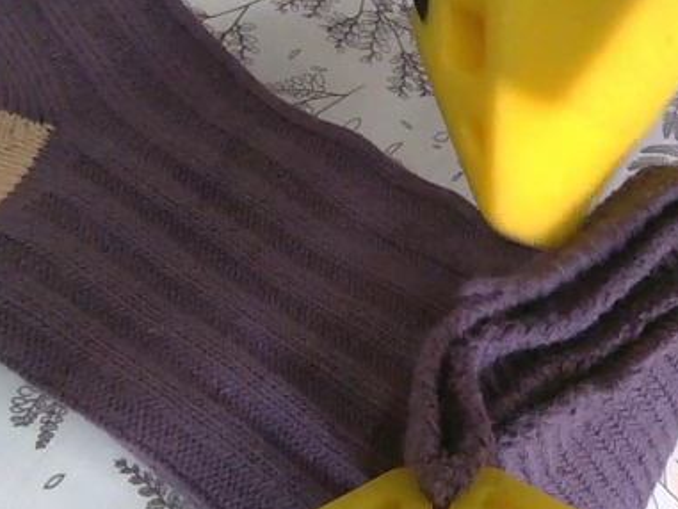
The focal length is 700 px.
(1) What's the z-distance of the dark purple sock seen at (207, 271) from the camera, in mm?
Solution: Somewhere near 133 mm.
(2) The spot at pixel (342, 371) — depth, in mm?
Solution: I'd say 125 mm.
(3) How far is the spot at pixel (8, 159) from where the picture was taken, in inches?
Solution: Roughly 5.6 in from the viewpoint.
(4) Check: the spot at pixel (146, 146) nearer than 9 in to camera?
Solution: yes
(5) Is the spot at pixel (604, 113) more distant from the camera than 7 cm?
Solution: yes
